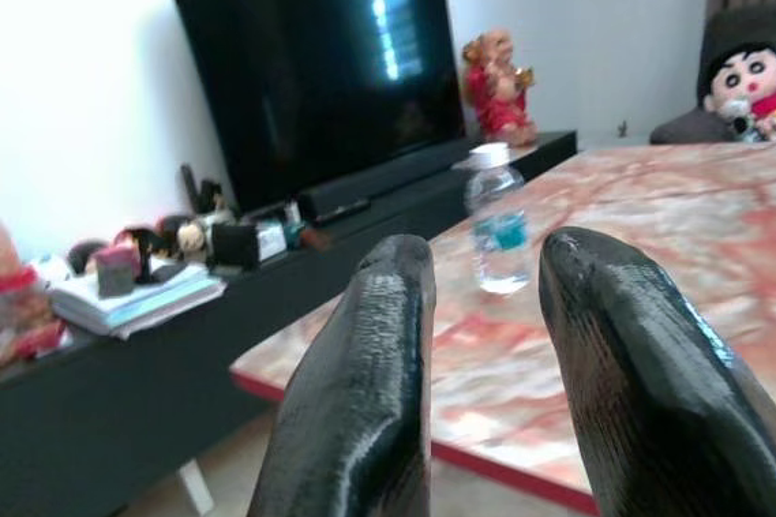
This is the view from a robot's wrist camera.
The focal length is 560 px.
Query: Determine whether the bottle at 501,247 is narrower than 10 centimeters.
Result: Yes.
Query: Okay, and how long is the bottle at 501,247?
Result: Roughly 14 centimeters.
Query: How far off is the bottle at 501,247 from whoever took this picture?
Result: Roughly 51 centimeters.
